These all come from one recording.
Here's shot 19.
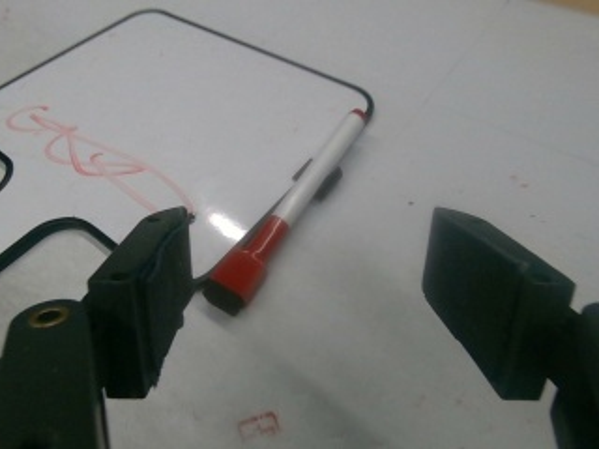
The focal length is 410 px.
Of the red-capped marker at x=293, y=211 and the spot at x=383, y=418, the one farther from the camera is the red-capped marker at x=293, y=211.
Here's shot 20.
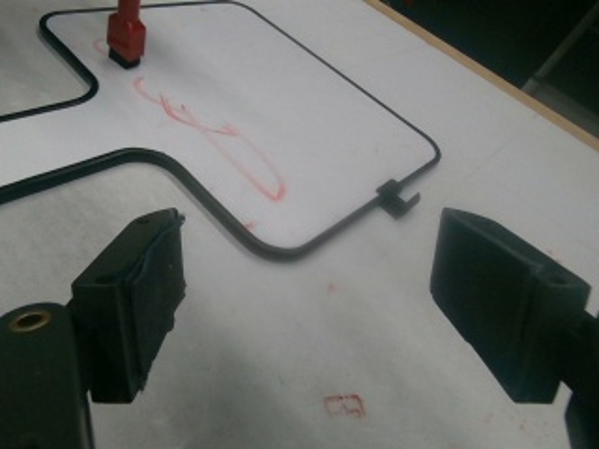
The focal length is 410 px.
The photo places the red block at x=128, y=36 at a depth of twenty centimetres.
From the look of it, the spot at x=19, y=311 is six centimetres from the camera.
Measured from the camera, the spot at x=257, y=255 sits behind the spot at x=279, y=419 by four centimetres.
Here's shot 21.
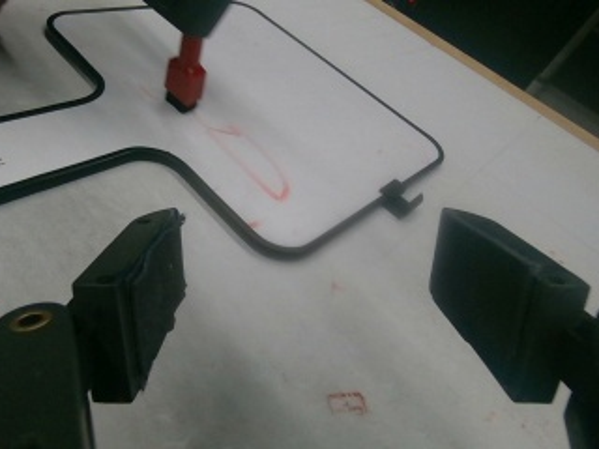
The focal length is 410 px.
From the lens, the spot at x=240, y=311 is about fourteen centimetres away.
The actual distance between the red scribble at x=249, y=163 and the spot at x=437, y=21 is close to one hundred seventy-eight centimetres.
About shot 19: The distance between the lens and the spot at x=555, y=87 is twenty-five centimetres.
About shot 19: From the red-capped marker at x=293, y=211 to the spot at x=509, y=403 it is eleven centimetres.
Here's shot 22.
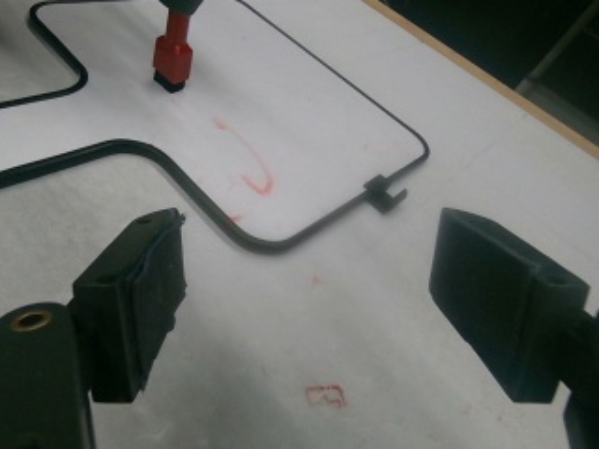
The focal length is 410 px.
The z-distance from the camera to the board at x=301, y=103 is twenty-four centimetres.
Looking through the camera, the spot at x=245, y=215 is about seventeen centimetres away.
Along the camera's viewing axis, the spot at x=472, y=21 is one hundred fifty-four centimetres out.
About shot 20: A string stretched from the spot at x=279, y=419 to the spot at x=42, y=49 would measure twenty-one centimetres.
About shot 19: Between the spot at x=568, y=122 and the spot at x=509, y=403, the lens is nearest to the spot at x=509, y=403.
